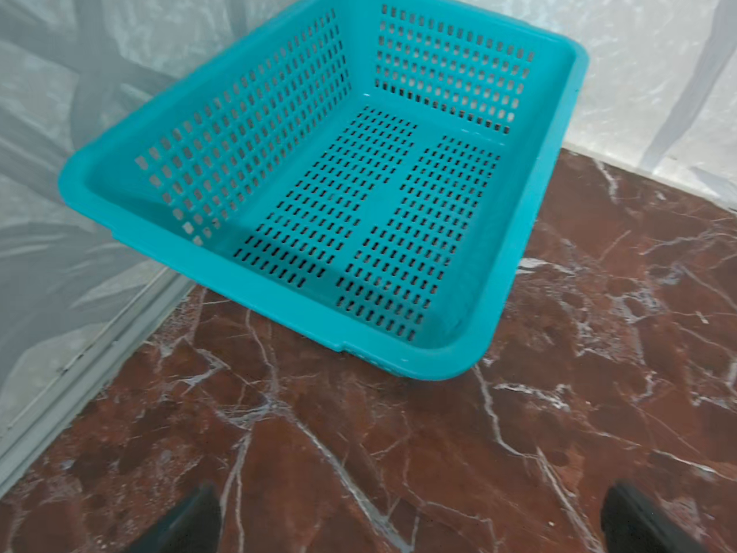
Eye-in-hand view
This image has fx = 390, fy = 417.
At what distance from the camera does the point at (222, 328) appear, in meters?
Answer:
about 0.308 meters
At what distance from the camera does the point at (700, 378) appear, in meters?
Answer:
about 0.273 meters
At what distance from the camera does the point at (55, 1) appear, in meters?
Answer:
about 0.257 meters
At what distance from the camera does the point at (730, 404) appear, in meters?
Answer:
about 0.262 meters
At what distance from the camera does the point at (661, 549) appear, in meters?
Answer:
about 0.066 meters
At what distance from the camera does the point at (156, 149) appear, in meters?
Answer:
about 0.284 meters
